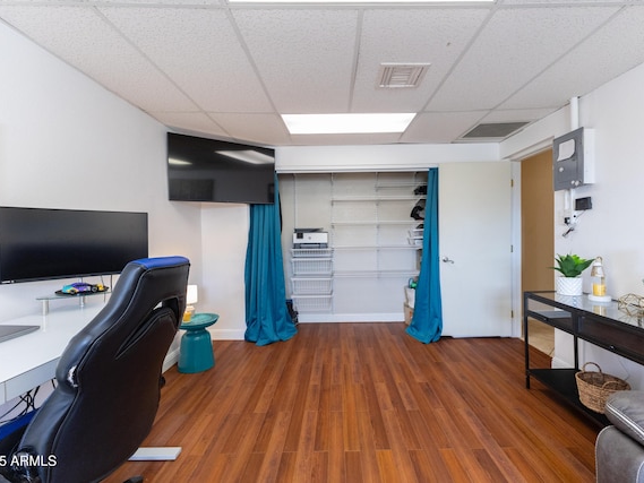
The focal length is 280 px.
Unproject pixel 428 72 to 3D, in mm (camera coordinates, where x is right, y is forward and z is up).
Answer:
(710, 1823, 1116)

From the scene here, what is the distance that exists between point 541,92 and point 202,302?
385 cm

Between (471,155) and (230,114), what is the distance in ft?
8.92

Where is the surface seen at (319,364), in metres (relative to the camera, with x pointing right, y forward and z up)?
(-0.01, 2.67, -1.17)

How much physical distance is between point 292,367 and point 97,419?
1902 millimetres

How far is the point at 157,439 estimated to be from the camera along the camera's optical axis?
5.81ft

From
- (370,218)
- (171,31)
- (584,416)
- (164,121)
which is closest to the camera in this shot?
(171,31)

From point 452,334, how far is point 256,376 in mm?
2212

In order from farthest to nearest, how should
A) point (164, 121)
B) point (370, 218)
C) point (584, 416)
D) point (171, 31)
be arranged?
point (370, 218)
point (164, 121)
point (584, 416)
point (171, 31)

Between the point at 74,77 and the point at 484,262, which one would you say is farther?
the point at 484,262

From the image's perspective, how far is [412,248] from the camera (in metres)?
3.89

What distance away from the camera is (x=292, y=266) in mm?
3949

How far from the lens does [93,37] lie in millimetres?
1572

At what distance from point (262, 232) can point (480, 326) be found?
9.16ft

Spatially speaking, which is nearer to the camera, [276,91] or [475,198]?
[276,91]

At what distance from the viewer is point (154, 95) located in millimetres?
2200

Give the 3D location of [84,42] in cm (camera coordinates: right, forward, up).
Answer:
(-129, 161, 109)

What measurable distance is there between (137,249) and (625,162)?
333cm

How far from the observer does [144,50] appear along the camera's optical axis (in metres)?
1.66

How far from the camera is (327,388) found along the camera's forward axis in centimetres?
225

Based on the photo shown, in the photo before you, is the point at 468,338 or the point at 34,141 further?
the point at 468,338

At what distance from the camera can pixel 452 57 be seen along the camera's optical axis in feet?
5.42

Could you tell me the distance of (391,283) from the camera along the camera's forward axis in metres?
3.94
